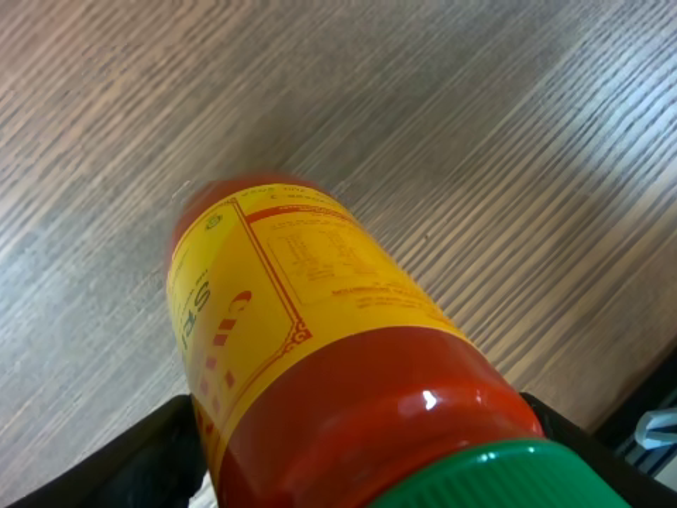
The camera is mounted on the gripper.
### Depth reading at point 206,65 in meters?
0.186 metres

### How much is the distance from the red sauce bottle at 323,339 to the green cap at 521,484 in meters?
0.035 metres

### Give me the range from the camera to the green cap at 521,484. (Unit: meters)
0.058 metres

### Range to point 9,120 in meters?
0.175 metres

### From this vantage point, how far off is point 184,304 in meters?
0.108 metres

